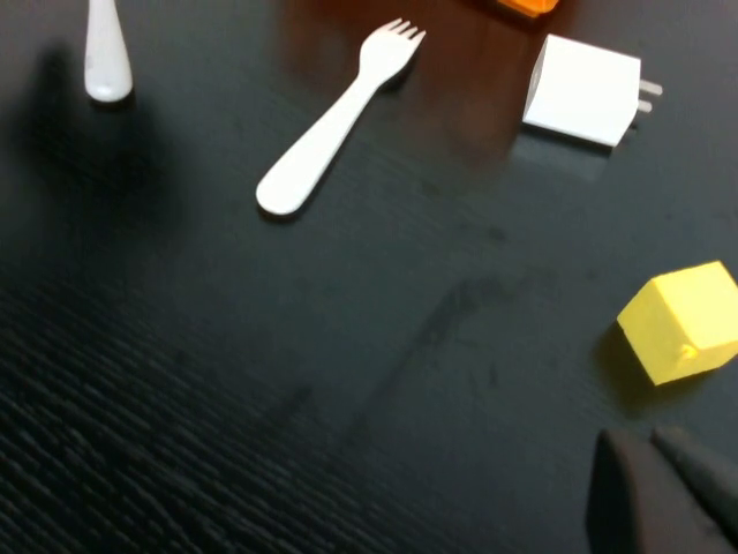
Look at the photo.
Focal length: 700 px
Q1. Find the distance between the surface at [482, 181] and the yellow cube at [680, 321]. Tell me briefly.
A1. The surface at [482, 181] and the yellow cube at [680, 321] sit about 12.2 cm from each other.

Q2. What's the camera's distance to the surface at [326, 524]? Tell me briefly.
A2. Along the camera's viewing axis, the surface at [326, 524] is 26.3 cm out.

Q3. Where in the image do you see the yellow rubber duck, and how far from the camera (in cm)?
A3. I don't see the yellow rubber duck anywhere in the frame.

